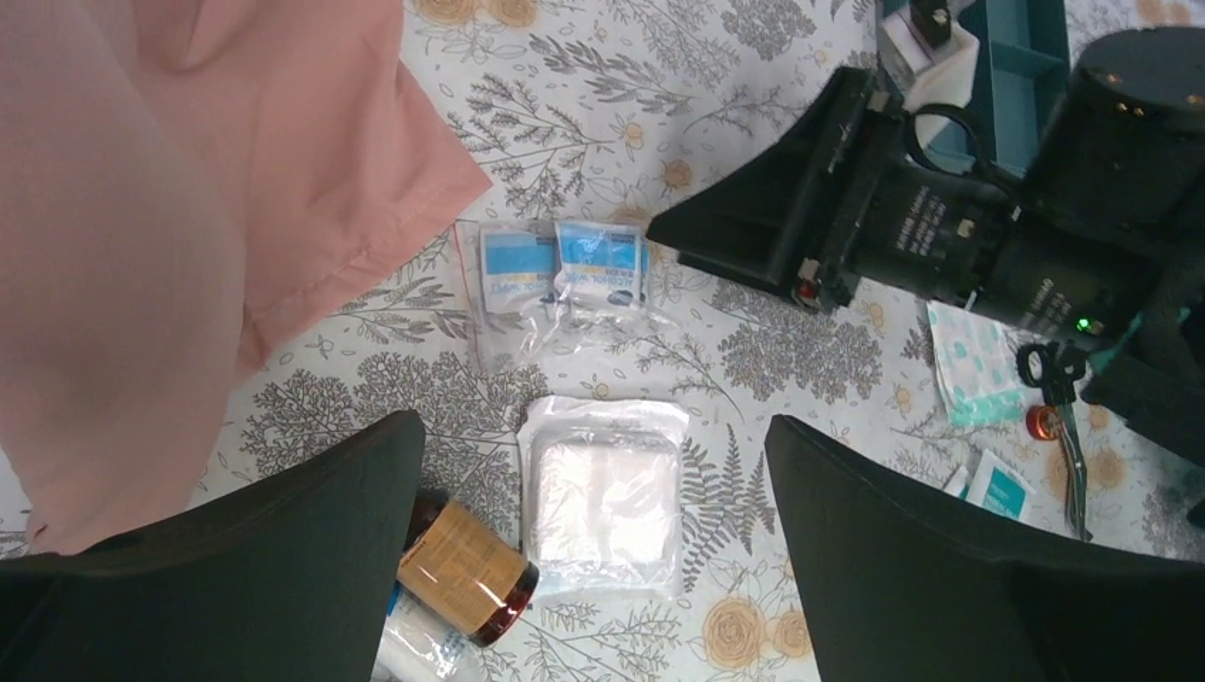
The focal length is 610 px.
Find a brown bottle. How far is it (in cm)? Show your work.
Pixel: (462, 569)
Endpoints: (428, 607), (490, 529)
Size in pixels = √((490 − 428)² + (607 − 529)²) = 100 px
Real size ≈ 4.2 cm
Distance = focal length × real size / size in pixels = 610 × 4.2 / 100 = 25.6 cm
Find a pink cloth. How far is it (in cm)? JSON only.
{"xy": [236, 164], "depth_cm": 27.6}
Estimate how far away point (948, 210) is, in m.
0.26
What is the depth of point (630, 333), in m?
0.36
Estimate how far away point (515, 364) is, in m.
0.34
